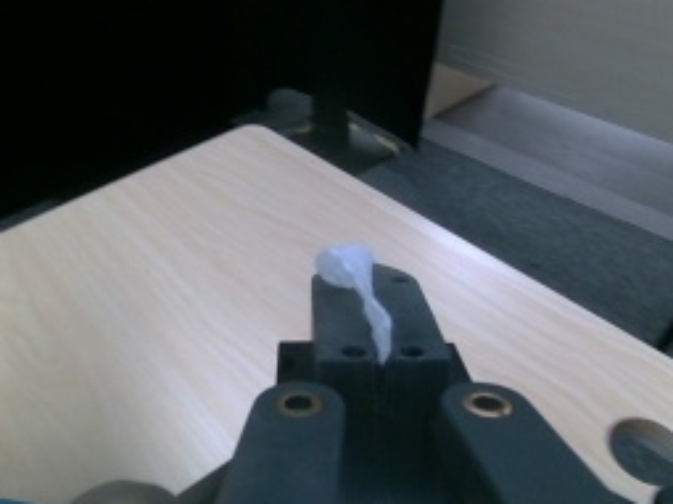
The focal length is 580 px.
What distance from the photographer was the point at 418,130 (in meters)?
1.584

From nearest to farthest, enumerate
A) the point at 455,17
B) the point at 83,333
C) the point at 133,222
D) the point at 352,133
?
the point at 83,333, the point at 133,222, the point at 455,17, the point at 352,133

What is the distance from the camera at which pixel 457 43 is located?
1.731 metres

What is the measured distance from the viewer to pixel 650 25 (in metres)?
1.348

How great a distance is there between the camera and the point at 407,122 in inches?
61.66

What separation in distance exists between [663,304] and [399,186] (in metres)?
0.760

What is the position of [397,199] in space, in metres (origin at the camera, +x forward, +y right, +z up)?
(1.694, 0.174, 0.153)

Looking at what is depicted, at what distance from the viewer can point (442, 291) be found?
490mm

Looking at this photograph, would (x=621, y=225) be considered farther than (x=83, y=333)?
Yes

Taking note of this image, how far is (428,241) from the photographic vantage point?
0.540 metres

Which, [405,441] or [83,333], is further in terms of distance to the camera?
[83,333]

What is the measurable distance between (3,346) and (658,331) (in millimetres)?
1277

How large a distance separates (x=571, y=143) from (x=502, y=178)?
26.8cm

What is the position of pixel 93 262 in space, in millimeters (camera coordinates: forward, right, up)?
(531, -230, -10)

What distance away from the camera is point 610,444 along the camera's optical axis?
386mm

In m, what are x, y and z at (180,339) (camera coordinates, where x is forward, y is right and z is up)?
(0.456, -0.126, -0.070)

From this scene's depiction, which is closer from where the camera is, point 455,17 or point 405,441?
point 405,441

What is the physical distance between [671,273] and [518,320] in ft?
3.837

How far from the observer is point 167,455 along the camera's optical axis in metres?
0.378

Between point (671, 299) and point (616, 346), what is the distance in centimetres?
107.2

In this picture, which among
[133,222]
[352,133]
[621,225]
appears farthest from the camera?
[352,133]

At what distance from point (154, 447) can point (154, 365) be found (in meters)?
0.073

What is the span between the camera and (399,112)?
1545mm
